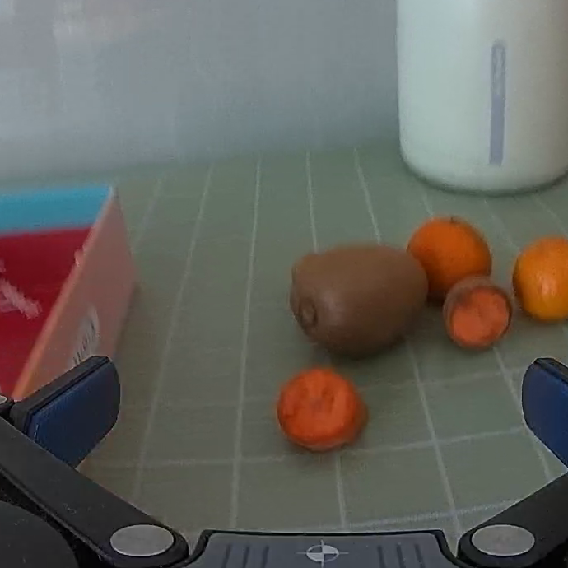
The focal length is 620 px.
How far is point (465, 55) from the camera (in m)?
0.366
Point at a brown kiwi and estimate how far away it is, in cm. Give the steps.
Pixel: (357, 298)
Opposite edges: (290, 300), (426, 300)
Apparent size = 426 - 290 = 136 px
Real size ≈ 5.9 cm
Distance = focal length · real size / apparent size = 620 · 5.9 / 136 = 26.9 cm
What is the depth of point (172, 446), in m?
0.226
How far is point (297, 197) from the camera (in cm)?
42.2
